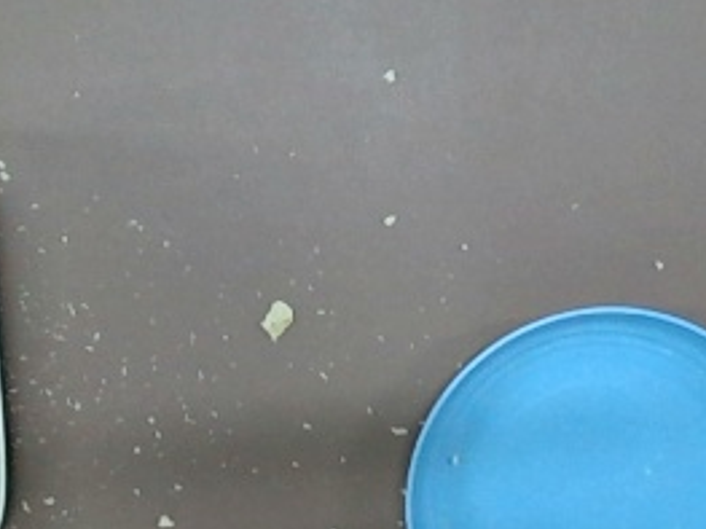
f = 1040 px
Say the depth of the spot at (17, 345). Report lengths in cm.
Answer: 53.3
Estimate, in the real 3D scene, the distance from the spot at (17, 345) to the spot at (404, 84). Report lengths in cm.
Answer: 23.5
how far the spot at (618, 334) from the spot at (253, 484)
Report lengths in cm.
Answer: 20.1
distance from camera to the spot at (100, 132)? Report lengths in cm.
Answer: 52.7
